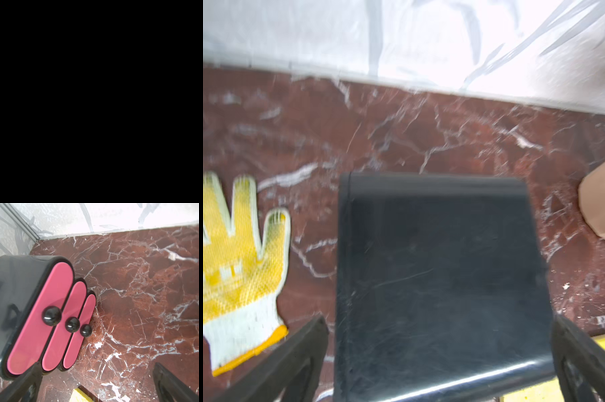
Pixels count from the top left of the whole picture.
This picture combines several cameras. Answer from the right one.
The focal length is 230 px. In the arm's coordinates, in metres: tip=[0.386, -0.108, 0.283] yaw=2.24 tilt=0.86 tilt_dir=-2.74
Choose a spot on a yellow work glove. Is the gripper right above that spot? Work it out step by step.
Yellow work glove: pixel (221, 271)
Going straight down, the gripper lands at: (404, 309)
Gap right in the picture ~ -0.208 m
Gap up in the picture ~ 0.034 m
Picture right, in the arm's axes = (cos(yaw), sin(yaw)) = (cos(2.24), sin(2.24)) = (-0.620, 0.784)
Picture up, in the arm's axes = (-sin(yaw), cos(yaw)) = (-0.784, -0.620)
Move = gap right * picture right + gap up * picture up = -0.208 * (-0.620, 0.784) + 0.034 * (-0.784, -0.620) = (0.102, -0.184) m
Goal = tip + move = (0.386, -0.108) + (0.102, -0.184) = (0.488, -0.292) m
Length of the move = sqrt(0.102**2 + (-0.184)**2) = 0.210 m
Lined up (within 0.02 m)? 0.210 >= 0.02, so no
